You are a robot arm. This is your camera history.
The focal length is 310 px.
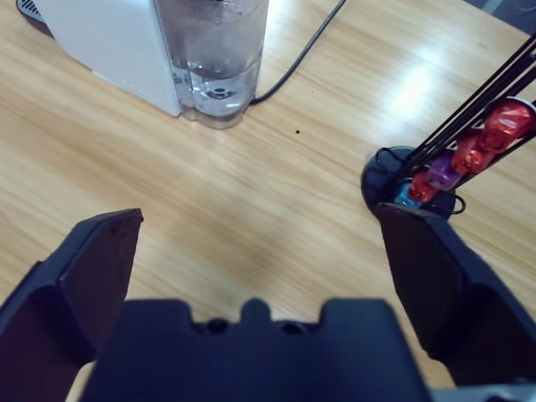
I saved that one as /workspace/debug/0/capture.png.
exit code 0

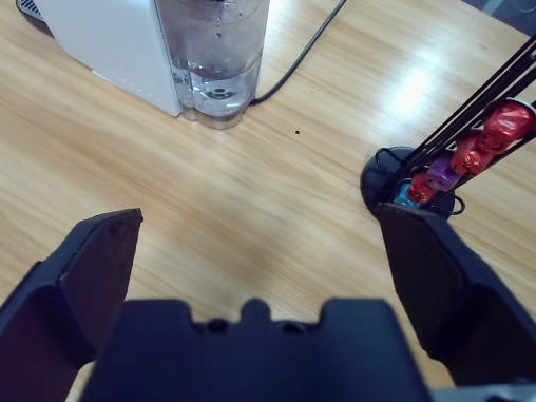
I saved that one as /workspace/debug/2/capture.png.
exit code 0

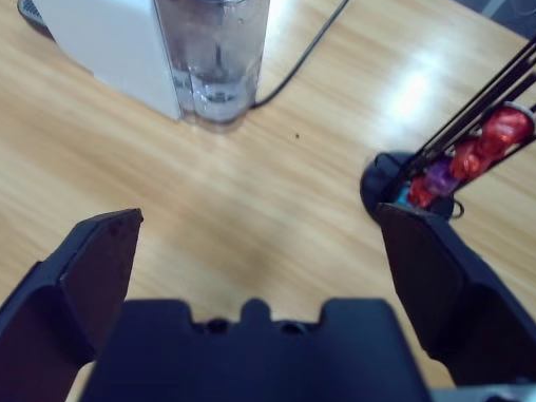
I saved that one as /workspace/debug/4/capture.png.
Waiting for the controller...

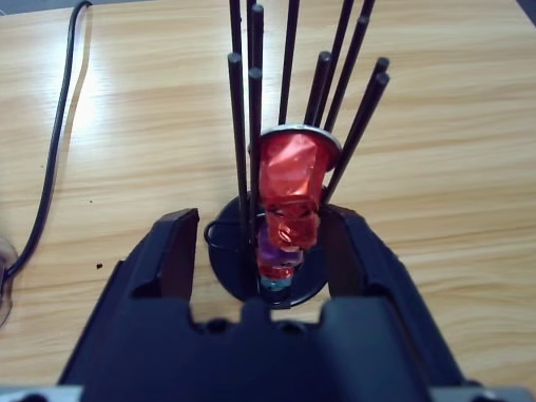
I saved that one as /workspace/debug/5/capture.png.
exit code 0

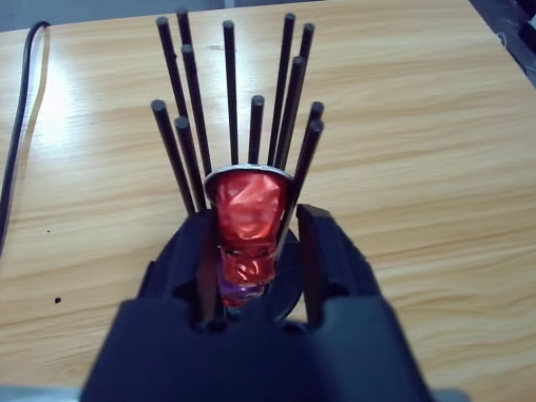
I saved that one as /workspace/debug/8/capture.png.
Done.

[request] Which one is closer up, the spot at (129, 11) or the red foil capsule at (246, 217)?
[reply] red foil capsule at (246, 217)
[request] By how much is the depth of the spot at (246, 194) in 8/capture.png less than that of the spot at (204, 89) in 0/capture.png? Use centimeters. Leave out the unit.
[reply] 22.2
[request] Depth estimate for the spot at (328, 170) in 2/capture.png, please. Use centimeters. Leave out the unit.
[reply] 38.5
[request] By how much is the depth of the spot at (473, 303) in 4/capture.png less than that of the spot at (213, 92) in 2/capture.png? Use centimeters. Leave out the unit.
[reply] 25.6
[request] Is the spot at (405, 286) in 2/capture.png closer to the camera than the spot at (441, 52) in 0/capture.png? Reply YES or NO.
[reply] YES.
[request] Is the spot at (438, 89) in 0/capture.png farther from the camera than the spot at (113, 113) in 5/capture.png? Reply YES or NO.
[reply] YES.
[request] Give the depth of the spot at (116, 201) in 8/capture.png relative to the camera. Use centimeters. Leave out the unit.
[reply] 28.6
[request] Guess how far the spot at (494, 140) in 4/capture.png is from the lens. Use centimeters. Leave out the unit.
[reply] 23.5
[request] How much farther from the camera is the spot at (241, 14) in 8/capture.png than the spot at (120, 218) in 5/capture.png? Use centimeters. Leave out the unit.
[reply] 15.6
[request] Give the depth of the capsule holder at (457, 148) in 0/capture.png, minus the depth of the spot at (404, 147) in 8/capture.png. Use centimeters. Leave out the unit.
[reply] -7.9
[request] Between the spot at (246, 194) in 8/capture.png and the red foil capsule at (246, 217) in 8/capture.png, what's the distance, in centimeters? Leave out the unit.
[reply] 0.8
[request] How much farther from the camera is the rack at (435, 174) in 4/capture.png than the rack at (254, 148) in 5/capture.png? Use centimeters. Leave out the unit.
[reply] 17.6
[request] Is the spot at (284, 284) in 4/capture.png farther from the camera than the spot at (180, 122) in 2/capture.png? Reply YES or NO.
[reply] NO.
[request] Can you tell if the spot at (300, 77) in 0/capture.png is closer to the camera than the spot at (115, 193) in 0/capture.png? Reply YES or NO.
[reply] NO.
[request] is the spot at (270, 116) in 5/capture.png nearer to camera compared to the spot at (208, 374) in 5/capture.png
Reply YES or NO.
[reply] NO.
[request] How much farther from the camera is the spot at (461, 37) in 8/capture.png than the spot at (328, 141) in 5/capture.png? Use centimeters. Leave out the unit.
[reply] 33.8
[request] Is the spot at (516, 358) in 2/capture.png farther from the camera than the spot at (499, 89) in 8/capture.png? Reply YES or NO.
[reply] NO.
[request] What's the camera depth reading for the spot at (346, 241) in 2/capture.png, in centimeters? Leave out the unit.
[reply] 35.4
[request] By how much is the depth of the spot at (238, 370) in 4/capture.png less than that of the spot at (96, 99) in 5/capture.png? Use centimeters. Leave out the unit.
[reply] 29.5
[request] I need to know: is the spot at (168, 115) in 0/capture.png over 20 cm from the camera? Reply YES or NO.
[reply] YES.
